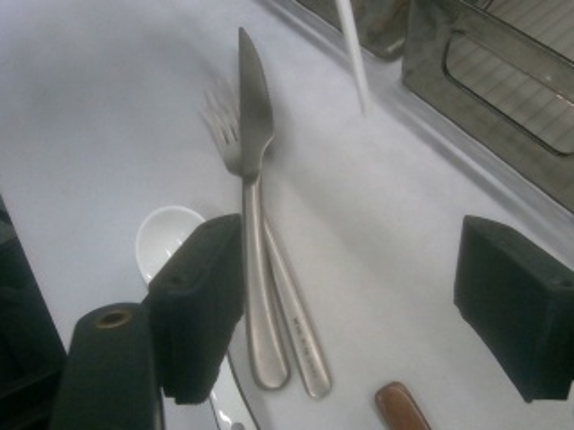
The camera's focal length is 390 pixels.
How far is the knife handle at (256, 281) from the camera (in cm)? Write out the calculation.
Actual span: about 10.8 cm
Opposite edges: (242, 186), (273, 387)
Apparent span = sqrt((273 - 242)^2 + (387 - 186)^2) = 203 px
Depth = focal length * actual span / apparent span = 390 * 10.8 / 203 = 20.7 cm
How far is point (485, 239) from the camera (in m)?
0.087
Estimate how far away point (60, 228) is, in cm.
23.7
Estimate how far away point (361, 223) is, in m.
0.220
